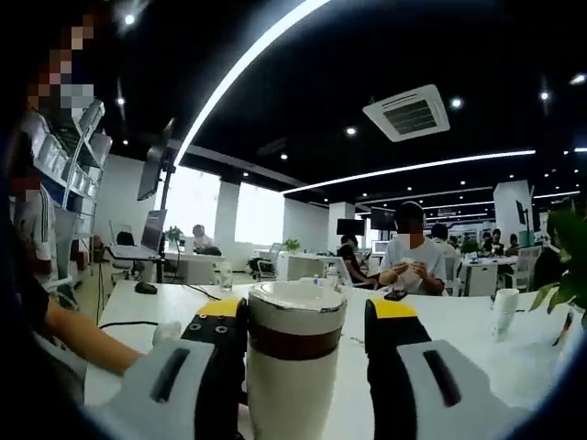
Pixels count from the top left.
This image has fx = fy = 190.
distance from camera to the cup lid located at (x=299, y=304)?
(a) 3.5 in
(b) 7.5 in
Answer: (a) 3.5 in
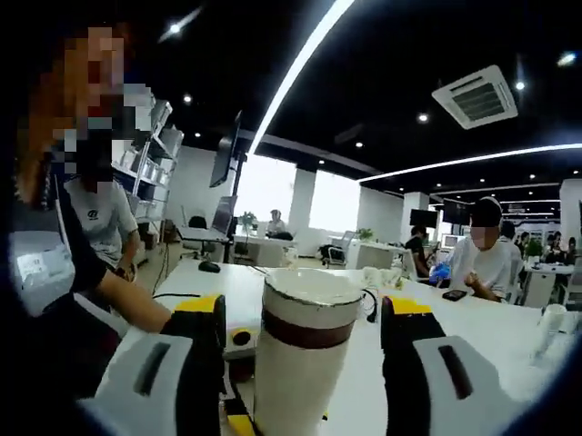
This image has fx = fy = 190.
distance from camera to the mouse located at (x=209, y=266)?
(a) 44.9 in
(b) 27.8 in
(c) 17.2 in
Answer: (b) 27.8 in
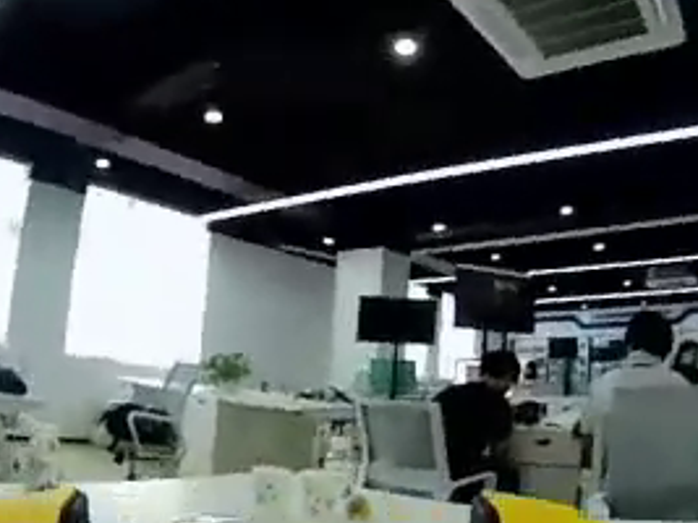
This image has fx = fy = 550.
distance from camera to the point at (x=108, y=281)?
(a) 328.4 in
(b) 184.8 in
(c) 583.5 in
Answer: (b) 184.8 in
